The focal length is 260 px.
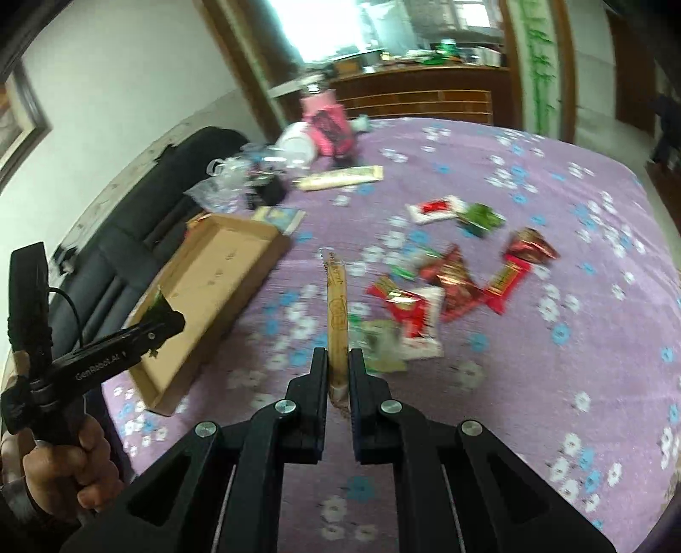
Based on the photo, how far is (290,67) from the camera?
1.113m

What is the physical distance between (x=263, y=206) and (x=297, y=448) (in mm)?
470

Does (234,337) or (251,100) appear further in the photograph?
(251,100)

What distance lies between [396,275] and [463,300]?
0.084 meters

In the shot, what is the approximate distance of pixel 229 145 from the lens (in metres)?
1.289

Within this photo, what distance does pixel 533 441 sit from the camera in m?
0.145

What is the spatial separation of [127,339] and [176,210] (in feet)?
4.169

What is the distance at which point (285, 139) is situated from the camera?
0.479 meters

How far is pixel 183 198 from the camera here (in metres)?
1.119

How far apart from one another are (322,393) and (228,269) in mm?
346

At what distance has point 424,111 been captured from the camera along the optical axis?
0.893m

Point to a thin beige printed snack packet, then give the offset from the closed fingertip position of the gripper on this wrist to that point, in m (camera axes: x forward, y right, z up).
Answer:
[336,314], offset (0.003, -0.002, 0.023)

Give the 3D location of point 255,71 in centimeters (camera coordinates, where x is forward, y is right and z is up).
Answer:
(111.0, -49.3, 129.0)

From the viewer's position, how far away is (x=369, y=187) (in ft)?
1.337

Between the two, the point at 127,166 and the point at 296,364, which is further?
the point at 127,166

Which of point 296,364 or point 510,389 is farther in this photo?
point 296,364

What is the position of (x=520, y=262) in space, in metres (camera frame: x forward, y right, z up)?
(0.236, 0.201, 0.028)

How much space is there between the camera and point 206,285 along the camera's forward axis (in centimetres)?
38.1
